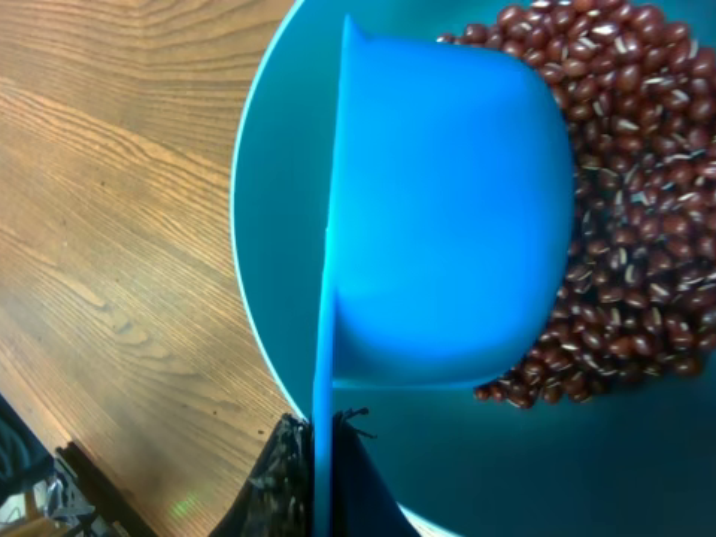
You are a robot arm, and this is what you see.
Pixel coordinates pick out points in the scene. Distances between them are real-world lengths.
Query: distance the spot at pixel (255, 366) and the spot at pixel (516, 479)
Result: 21.4 cm
Query: Please determine whether the spot at pixel (609, 297) is closer to the camera than the spot at pixel (255, 366).
Result: Yes
Query: What depth would a depth sensor at the camera report for the spot at pixel (516, 479)?
Result: 14.7 cm
